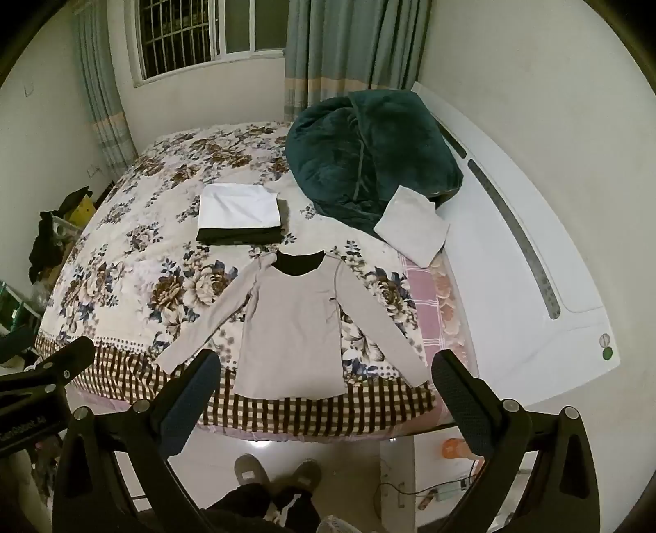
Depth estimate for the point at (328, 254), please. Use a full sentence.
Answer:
Looking through the camera, the point at (328, 254) is about 88.9 centimetres away.
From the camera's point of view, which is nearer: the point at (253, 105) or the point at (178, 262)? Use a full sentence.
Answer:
Between the point at (253, 105) and the point at (178, 262), the one that comes first in depth is the point at (178, 262).
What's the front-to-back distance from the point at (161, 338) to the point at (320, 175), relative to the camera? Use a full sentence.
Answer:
Seen from the camera, the point at (320, 175) lies further off than the point at (161, 338) by about 35.8 centimetres.
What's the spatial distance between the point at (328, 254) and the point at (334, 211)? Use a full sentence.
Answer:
In the real scene, the point at (328, 254) and the point at (334, 211) are separated by 22.5 centimetres, point to point.
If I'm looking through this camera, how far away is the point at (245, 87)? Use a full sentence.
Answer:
The estimated depth of the point at (245, 87) from the camera is 141.5 centimetres.
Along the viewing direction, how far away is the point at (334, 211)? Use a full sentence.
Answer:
The distance from the camera to the point at (334, 211) is 101.0 centimetres.
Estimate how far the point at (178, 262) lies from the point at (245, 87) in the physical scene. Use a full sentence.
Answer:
Measured point to point, the point at (245, 87) and the point at (178, 262) are 148.8 centimetres apart.
